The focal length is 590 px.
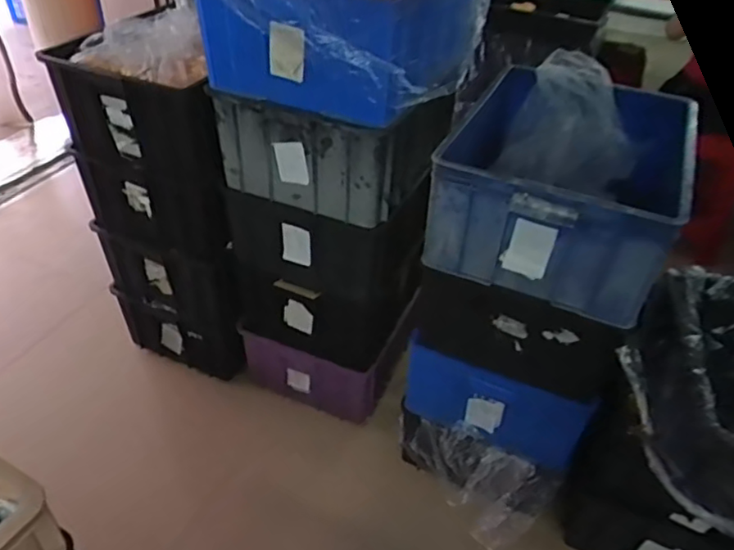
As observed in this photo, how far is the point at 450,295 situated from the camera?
1136 mm

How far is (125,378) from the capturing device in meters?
1.735

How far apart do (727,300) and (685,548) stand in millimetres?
535

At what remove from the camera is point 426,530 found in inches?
55.03

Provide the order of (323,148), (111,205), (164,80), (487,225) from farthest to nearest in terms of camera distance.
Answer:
(111,205)
(164,80)
(323,148)
(487,225)

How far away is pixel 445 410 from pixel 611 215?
636 mm

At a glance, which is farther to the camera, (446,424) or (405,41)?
(446,424)

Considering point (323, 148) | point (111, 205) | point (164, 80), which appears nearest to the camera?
point (323, 148)

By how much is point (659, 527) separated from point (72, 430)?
5.042 feet

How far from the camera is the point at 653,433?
1002 millimetres

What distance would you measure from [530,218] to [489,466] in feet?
2.054

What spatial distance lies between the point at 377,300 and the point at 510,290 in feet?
1.341

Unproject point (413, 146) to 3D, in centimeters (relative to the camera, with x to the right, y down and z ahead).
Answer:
(10.0, -27.7, 126.5)

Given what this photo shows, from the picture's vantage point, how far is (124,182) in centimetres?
138.6

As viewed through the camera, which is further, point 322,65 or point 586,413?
point 586,413

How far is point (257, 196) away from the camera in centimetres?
128.4

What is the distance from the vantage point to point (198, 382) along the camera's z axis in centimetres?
171.0

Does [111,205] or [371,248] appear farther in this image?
[111,205]

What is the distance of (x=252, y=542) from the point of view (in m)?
1.601

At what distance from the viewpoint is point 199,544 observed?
5.368 ft

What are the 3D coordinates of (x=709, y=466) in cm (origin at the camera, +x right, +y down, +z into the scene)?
(51.6, 29.0, 88.4)

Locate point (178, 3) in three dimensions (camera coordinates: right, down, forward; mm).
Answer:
(-470, -676, 1459)

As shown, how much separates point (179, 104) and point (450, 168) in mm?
581
